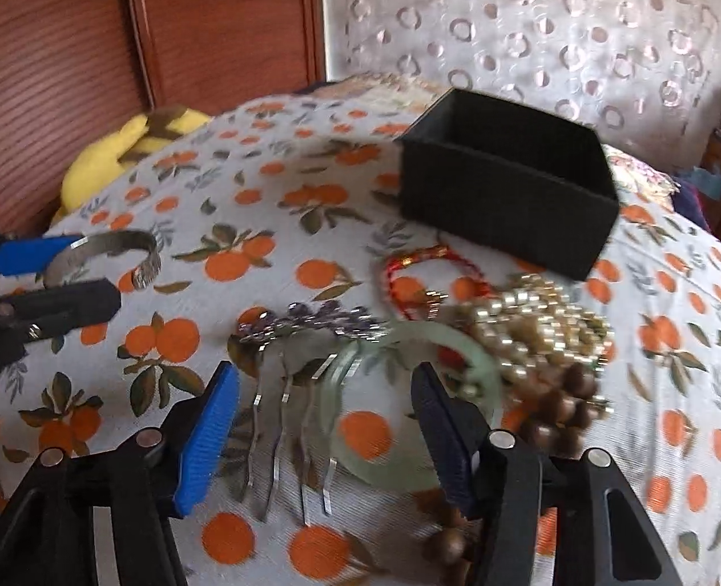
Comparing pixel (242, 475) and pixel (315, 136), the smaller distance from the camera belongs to pixel (242, 475).
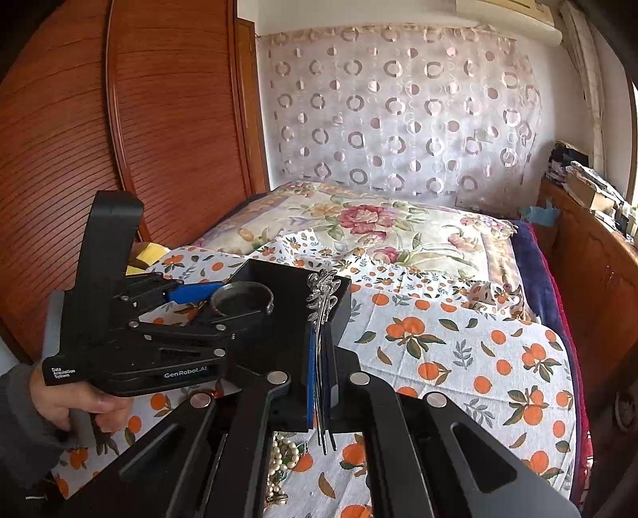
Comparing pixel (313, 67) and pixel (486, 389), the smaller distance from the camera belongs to pixel (486, 389).
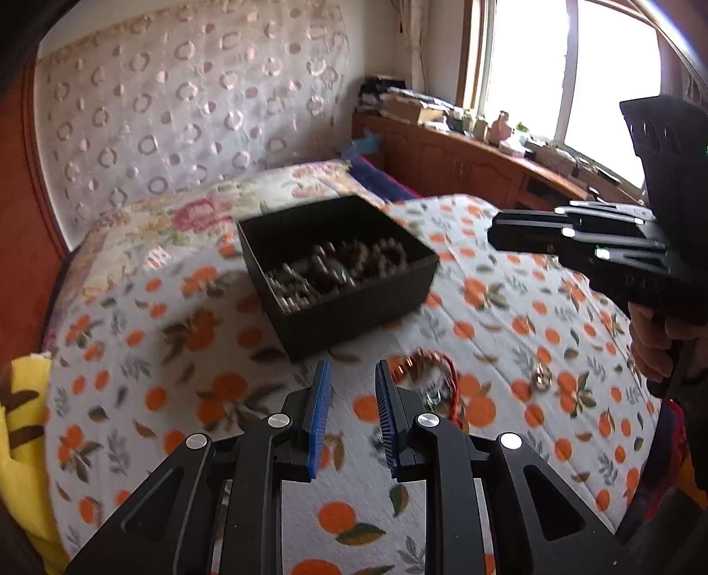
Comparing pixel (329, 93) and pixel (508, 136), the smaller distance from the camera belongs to pixel (508, 136).
